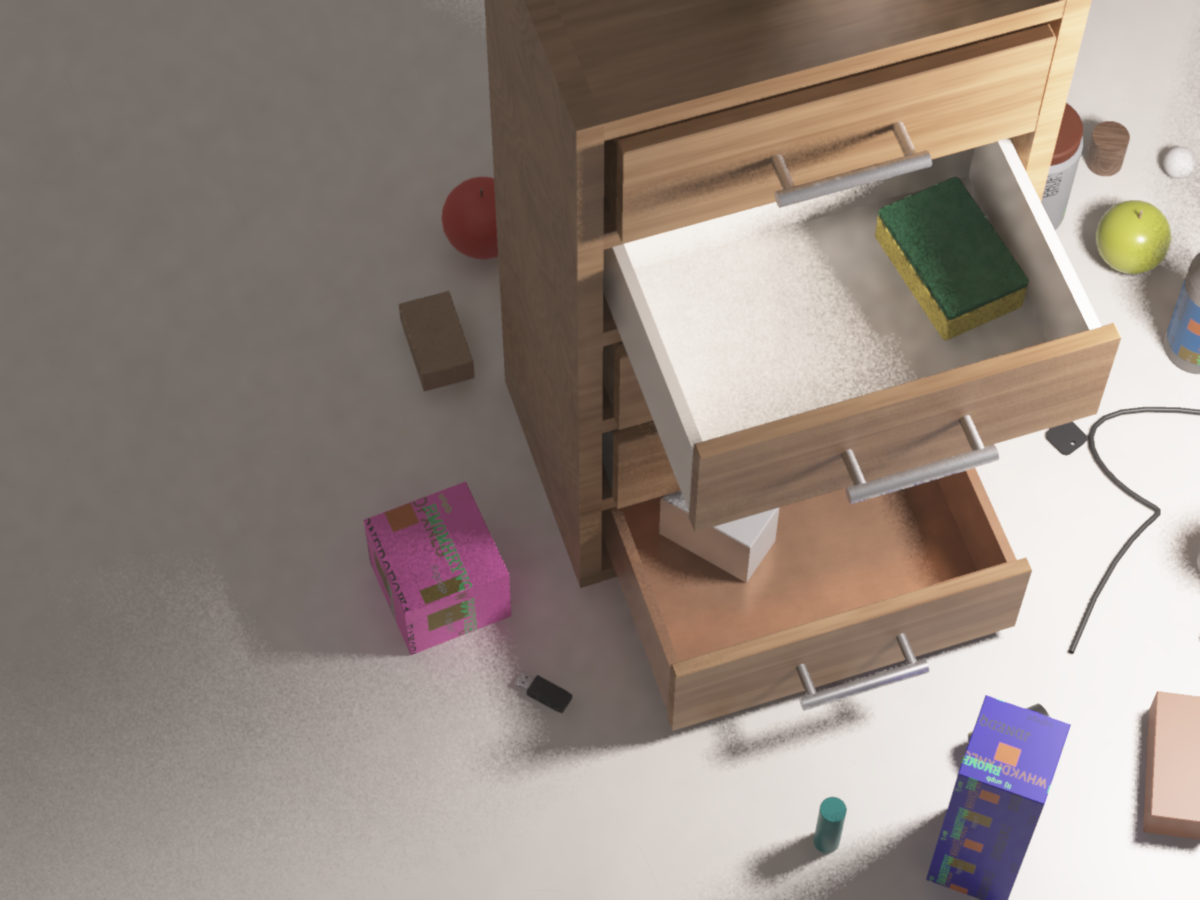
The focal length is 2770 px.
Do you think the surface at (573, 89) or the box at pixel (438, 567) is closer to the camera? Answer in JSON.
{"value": "surface at (573, 89)"}
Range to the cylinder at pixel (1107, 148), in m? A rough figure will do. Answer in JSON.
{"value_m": 2.4}
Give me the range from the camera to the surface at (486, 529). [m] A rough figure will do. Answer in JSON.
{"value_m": 2.2}
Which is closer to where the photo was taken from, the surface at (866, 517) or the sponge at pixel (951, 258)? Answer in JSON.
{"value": "sponge at pixel (951, 258)"}
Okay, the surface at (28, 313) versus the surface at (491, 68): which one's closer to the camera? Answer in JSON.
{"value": "surface at (491, 68)"}
